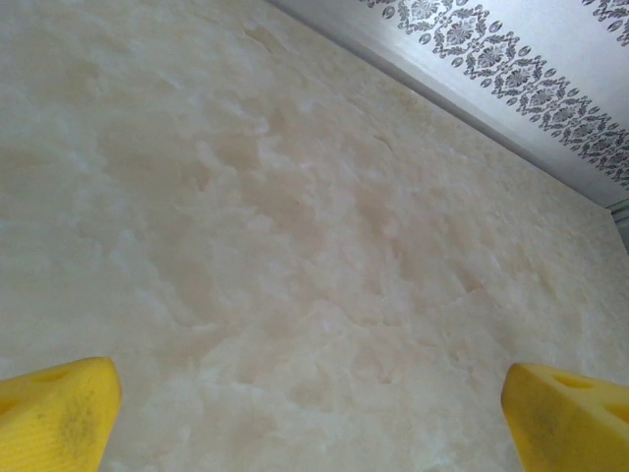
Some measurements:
Prompt: The surface at (408, 219) is how far from the camera?
Response: 37.4 centimetres

Prompt: Depth-wise, which is further back, the surface at (577, 178) or the surface at (124, 307)?
Response: the surface at (577, 178)

Prompt: Does the surface at (247, 430) lie beyond 44 centimetres of the camera?
Response: no

Prompt: Camera-to-surface at (242, 278) range?
Response: 25.2 centimetres

Prompt: What's the distance from my viewpoint to the surface at (63, 171)?
Response: 21.7 centimetres

